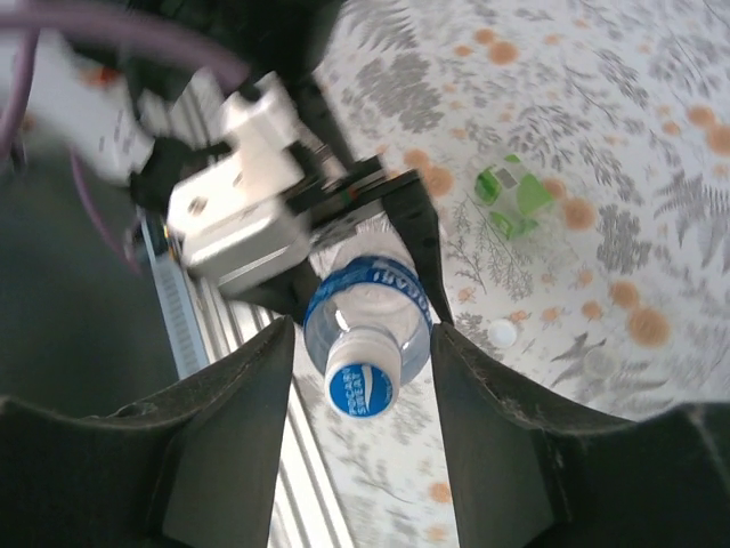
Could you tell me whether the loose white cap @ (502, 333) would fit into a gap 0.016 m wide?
No.
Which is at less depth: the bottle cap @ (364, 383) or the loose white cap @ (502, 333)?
bottle cap
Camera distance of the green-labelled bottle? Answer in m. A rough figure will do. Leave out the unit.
0.49
